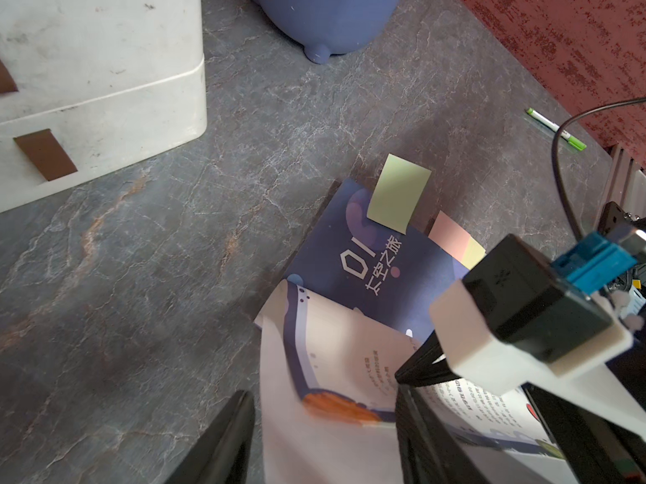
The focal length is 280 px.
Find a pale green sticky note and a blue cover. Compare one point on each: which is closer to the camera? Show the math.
Pale green sticky note: at (402, 178), depth ≈ 37.4 cm
Blue cover: at (394, 297), depth ≈ 30.6 cm
Depths: 30.6 < 37.4
Closer to the camera: blue cover
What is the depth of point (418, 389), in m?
0.214
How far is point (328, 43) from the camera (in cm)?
38.0
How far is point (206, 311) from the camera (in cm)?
24.7
